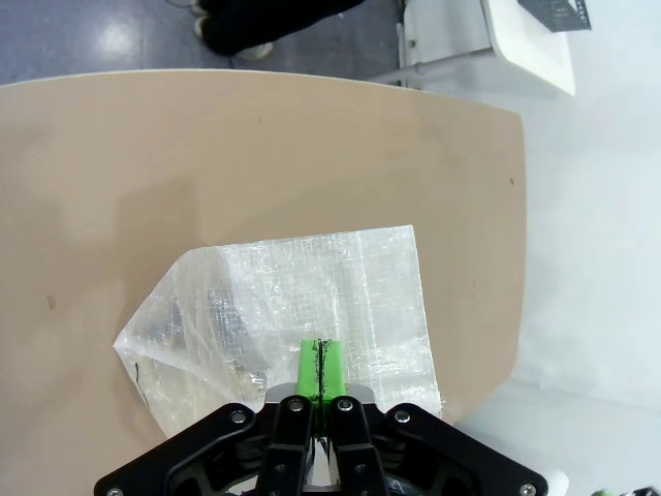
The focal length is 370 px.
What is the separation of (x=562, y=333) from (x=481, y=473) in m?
1.520

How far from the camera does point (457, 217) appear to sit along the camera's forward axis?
1.896 feet

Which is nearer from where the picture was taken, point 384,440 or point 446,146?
point 384,440

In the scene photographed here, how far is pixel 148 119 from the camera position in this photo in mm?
288

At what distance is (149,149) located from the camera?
293 mm

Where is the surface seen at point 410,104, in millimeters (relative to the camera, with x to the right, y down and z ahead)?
(101, -229, 485)

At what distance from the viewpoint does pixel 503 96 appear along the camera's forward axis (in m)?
1.349

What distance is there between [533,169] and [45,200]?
4.970ft

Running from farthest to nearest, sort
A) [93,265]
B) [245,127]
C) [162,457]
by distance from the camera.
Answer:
[245,127] → [93,265] → [162,457]

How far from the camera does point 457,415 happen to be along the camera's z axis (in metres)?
0.665

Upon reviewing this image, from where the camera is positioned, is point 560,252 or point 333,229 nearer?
point 333,229

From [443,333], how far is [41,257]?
560mm

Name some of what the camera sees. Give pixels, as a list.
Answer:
- bag (340, 288)

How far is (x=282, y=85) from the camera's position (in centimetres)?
36.4

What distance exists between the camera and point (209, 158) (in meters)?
0.329

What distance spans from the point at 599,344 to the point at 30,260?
1.615 m

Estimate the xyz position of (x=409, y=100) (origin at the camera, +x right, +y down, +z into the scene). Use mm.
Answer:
(99, -235, 482)

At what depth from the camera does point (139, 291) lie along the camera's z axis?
304 mm
